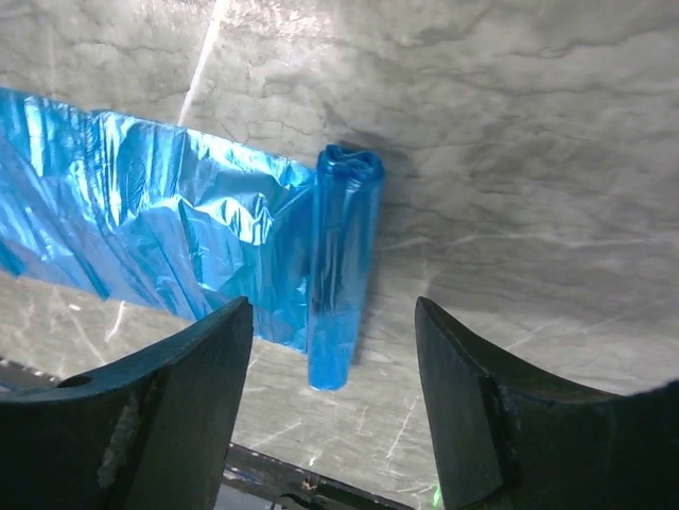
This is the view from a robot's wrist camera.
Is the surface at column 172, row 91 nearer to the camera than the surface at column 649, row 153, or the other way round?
The surface at column 649, row 153
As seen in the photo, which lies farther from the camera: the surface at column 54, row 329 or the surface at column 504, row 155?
The surface at column 54, row 329
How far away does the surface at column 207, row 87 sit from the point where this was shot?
11.8 centimetres
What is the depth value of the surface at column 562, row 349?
15.4 centimetres
